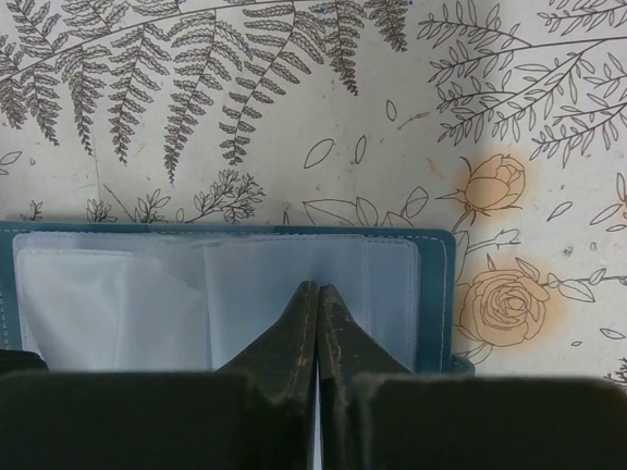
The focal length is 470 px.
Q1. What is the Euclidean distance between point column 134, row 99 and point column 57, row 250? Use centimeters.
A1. ~6.0 centimeters.

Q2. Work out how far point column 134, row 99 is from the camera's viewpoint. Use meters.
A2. ~0.157 meters.

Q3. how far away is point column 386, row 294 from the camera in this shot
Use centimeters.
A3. ~15.3 centimeters.

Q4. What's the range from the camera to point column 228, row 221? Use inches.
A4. ~6.2 inches.

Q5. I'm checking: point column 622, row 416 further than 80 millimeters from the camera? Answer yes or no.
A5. No.

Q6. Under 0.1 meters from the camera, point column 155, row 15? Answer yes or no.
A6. No.

